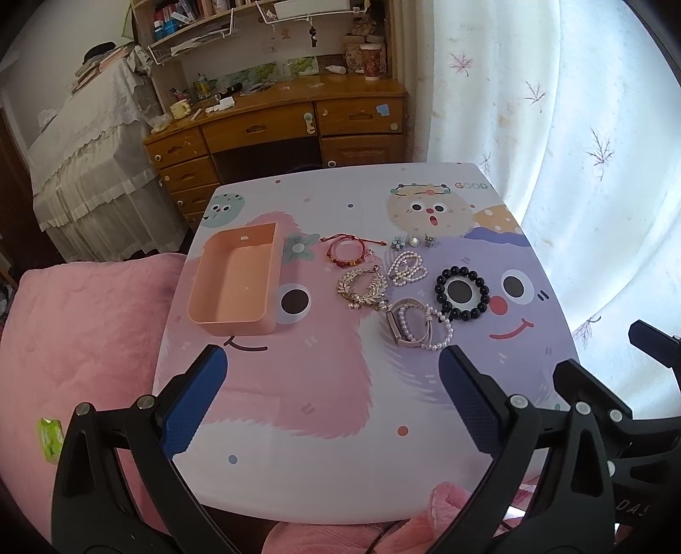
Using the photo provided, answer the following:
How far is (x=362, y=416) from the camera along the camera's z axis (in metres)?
0.277

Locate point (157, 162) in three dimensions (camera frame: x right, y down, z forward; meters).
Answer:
(-0.875, -0.522, 1.001)

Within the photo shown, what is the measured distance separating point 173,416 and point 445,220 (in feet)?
1.612

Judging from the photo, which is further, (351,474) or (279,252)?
(279,252)

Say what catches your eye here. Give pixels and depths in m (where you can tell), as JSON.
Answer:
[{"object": "cartoon-print table", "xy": [340, 409], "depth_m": 0.285}, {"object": "empty peach tray", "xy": [236, 284], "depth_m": 0.414}, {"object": "black bead bracelet", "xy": [462, 292]}, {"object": "pink bed cover", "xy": [81, 336]}, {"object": "wooden desk", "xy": [276, 127], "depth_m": 0.925}, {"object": "small pearl bracelet", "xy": [407, 268]}]

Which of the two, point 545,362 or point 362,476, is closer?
point 362,476

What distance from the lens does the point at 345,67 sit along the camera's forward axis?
1.107 meters

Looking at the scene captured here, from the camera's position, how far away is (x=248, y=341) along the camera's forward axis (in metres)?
0.352

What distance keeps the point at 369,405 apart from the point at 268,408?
0.128 meters

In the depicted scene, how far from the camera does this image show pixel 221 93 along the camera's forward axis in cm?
103.1

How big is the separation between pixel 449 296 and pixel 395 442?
219 millimetres

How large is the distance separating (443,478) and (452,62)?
0.788m

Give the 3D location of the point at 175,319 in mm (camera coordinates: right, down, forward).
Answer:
(-273, 89, 385)

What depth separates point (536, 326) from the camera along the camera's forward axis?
0.305 metres

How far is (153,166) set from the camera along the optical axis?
1027 millimetres

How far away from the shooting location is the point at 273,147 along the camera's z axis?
3.548 ft

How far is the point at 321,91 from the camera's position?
33.49 inches

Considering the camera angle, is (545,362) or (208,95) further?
(208,95)
